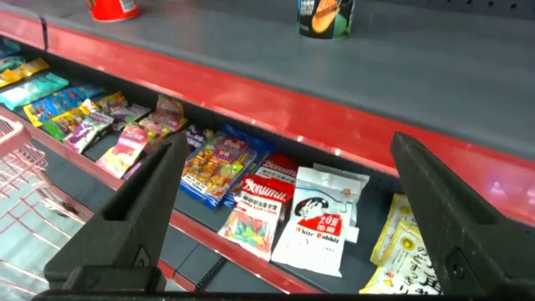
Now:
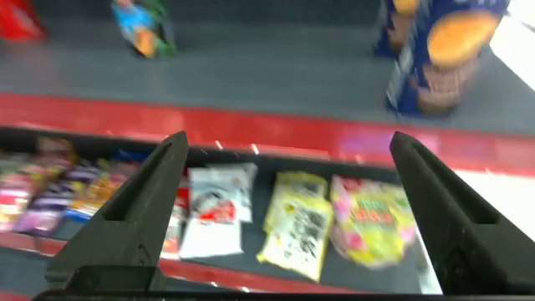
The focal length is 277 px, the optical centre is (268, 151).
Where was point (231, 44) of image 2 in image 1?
[422, 35]
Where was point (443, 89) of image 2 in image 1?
out of view
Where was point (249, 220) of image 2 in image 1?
[354, 242]
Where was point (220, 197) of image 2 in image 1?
[327, 207]
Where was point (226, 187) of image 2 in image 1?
[335, 197]
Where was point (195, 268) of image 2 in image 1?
[282, 275]
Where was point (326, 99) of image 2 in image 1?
out of view
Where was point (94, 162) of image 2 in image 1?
[202, 131]
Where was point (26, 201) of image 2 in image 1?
[138, 154]
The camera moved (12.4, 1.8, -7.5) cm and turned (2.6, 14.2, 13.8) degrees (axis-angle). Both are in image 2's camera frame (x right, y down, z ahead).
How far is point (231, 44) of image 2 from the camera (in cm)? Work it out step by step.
Same point in image 1: (422, 35)
Lens distortion: small
With the camera's turn undone = (422, 35) rotated by (-2.6, -14.2, -13.8) degrees = (314, 36)
Disparity in x = 314 - 231 = 83 px
Pixels from centre = 314 - 268 = 46 px
Depth = (focal length * move right - pixels from centre * move ahead) / disparity = (277 * 12.4 - 46 * (-7.5)) / 83 = (3434.8 - (-345)) / 83 = 3779.8 / 83 = 45.5 cm
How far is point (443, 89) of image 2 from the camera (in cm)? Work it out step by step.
Same point in image 1: out of view, so can't triangulate
Depth by eye: about 24.0 cm
